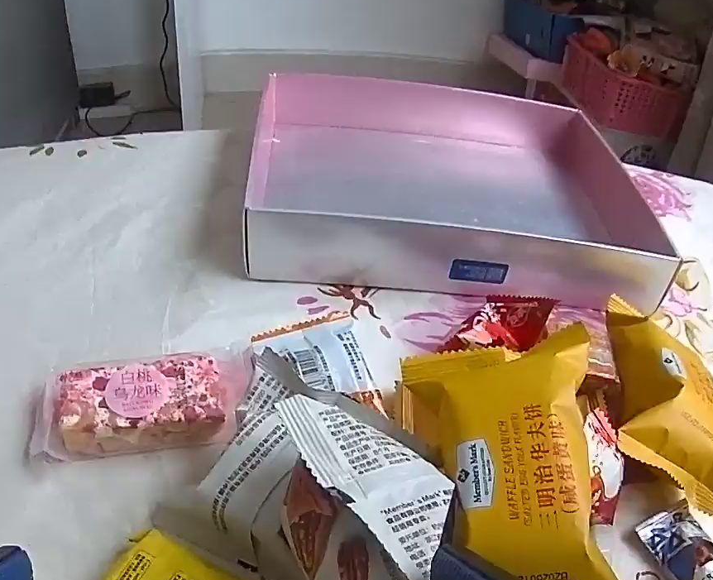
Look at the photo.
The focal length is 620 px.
Input: Please estimate how far the spot at (x=455, y=214) lies from the spot at (x=237, y=265). (in inches) Digits only.
Output: 5.9
Input: Please estimate how far the spot at (x=499, y=377) lies from the spot at (x=50, y=510). (in inches) Digits only.
Output: 7.2
Input: Please estimate how far the spot at (x=423, y=93) lies from the spot at (x=677, y=102). (in inches) Digits only.
Output: 29.0
Input: Work out how far the spot at (x=423, y=93) is from the camera's viewpoint. (in inches) Digits only.
Output: 18.4
